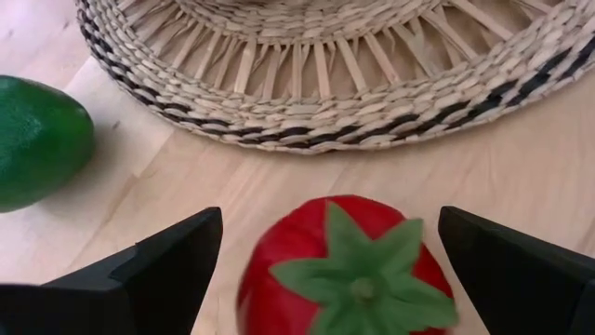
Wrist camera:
Q: Give me the range from the camera to point (196, 41). Report lengths in cm.
A: 17.7
Q: Given 30 cm, is point (376, 33) nearer the camera than that?
A: yep
Q: How far from the camera would you say point (299, 41) is? Report lengths in cm.
A: 15.9
Q: For point (379, 166) and point (363, 212), whose distance to the camera is larger?
A: point (379, 166)
Q: Kindly provide the distance between point (376, 33) and point (379, 166). Report lengths in cm.
A: 6.9
Q: Depth reading at point (157, 242)? Report lengths in cm.
A: 7.7
Q: how far away is point (363, 212) from point (157, 242)
Report lengths in cm.
A: 6.7
Q: Work out how far point (59, 94) is from the camera's viewpoint. Report lengths in cm.
A: 15.9
